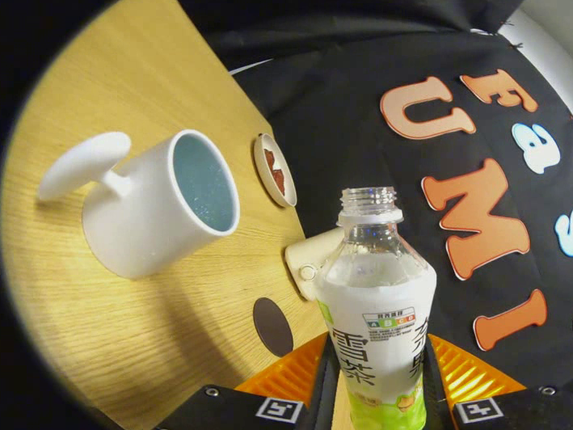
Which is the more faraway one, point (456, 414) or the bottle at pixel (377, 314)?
the bottle at pixel (377, 314)
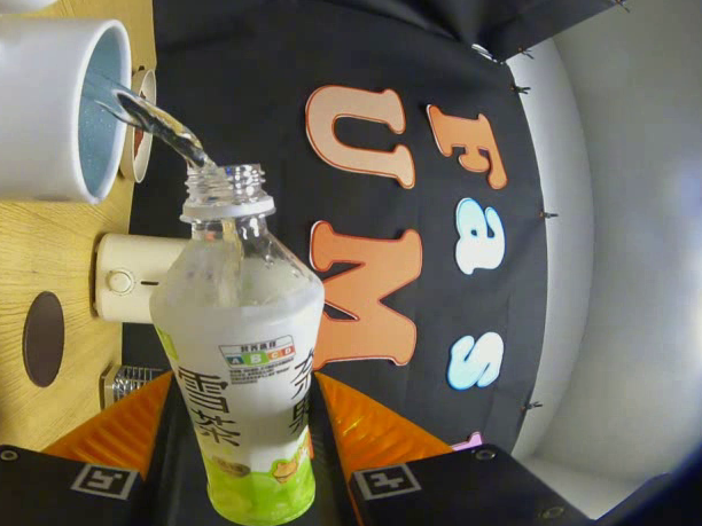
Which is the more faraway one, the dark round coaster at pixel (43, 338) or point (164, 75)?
point (164, 75)
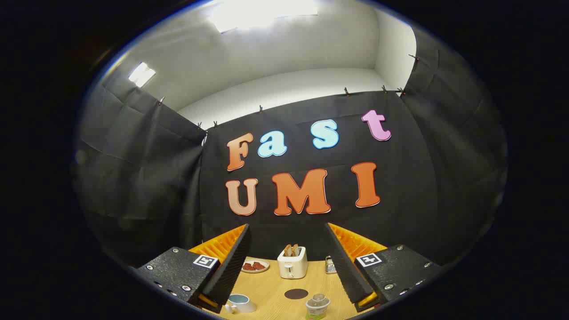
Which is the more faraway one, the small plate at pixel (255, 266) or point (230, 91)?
point (230, 91)
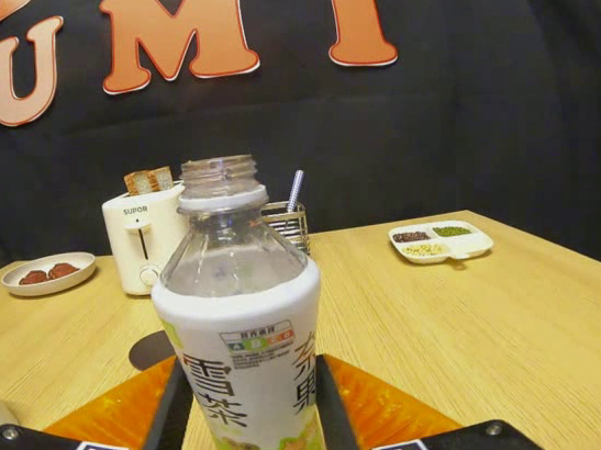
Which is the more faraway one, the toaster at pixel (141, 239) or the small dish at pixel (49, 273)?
the small dish
